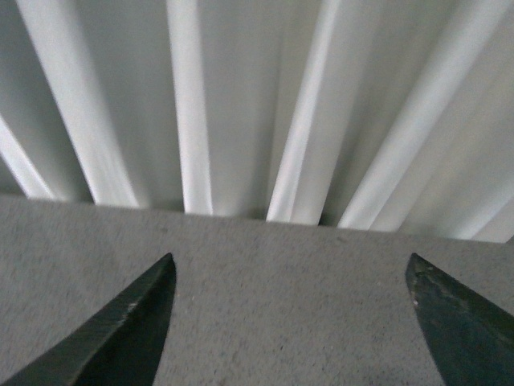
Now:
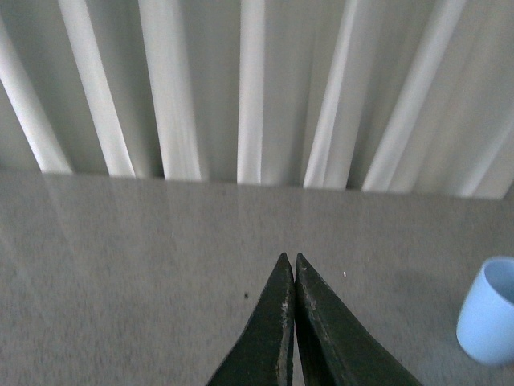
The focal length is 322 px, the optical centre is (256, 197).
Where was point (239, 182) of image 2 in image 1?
[186, 212]
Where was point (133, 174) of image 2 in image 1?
[52, 198]
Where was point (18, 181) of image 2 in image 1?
out of view
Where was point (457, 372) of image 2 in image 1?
out of view
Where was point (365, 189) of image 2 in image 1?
[342, 226]
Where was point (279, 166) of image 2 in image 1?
[236, 197]
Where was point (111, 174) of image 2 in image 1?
[27, 197]
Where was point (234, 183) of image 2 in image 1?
[179, 213]
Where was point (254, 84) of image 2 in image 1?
[193, 103]
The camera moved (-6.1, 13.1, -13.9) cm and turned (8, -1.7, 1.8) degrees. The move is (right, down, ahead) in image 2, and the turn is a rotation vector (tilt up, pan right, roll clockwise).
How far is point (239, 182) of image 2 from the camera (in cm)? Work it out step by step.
In image 1: (186, 212)
Lens distortion: small
Without the rotation = (186, 212) rotated by (-8, 1.7, -1.8) degrees = (196, 260)
Parallax in y = 260 - 182 = 78 px
Pixels from centre = 260 - 197 = 63 px
Depth = (focal length * move down - pixels from centre * move ahead) / parallax = (322 * 13.1 - 63 * (-13.9)) / 78 = (4218.2 - (-875.7)) / 78 = 5093.9 / 78 = 65.3 cm
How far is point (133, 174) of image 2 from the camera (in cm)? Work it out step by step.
In image 1: (52, 198)
Lens distortion: small
Without the rotation = (52, 198) rotated by (-8, 1.7, -1.8) degrees = (64, 249)
Parallax in y = 249 - 174 = 75 px
Pixels from centre = 249 - 197 = 52 px
Depth = (focal length * move down - pixels from centre * move ahead) / parallax = (322 * 13.1 - 52 * (-13.9)) / 75 = (4218.2 - (-722.8)) / 75 = 4941 / 75 = 65.9 cm
